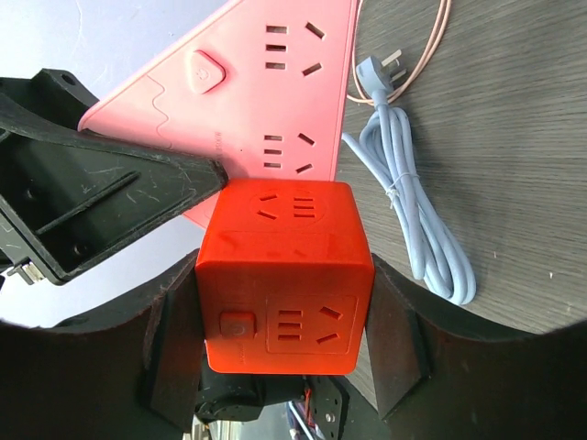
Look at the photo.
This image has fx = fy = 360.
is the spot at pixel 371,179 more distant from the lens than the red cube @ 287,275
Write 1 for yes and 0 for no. 1
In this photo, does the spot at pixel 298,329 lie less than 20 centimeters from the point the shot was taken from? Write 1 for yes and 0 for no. 1
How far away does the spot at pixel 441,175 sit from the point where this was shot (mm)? Approximately 265 millimeters.
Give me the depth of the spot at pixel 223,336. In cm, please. Approximately 12.4 centimeters.
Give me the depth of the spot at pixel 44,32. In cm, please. Approximately 53.3 centimeters.
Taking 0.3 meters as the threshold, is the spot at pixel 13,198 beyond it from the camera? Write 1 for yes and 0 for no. 0
